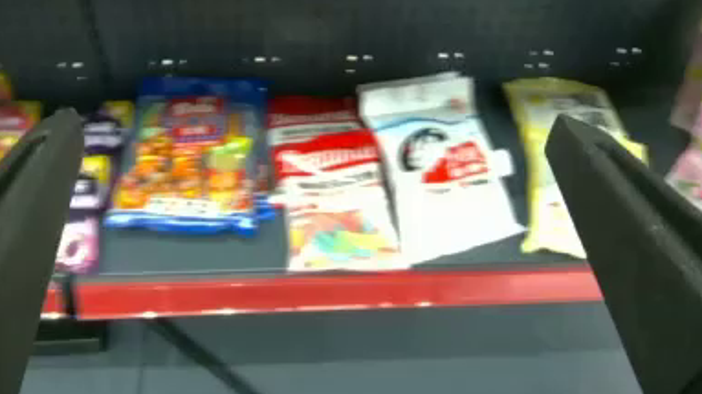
For the spot at column 222, row 182 and the spot at column 138, row 352, whose distance to the camera is larger?
spot at column 138, row 352

How far is the spot at column 96, row 109 from where the picture was taken in cm? Just the number.
75.6

Looking at this photo, what's the depth of the spot at column 680, row 369 in cm? Just the number.
9.5

What depth would a depth sensor at the camera report for the spot at column 125, row 17 in cm? Just the number.
68.5

Q: distance between the spot at column 222, row 182 and the spot at column 680, row 369 in cm? Just the number.
59.0

Compute the depth of the spot at column 112, row 273 in camera coordinates. (in cm) Just the number.
60.0

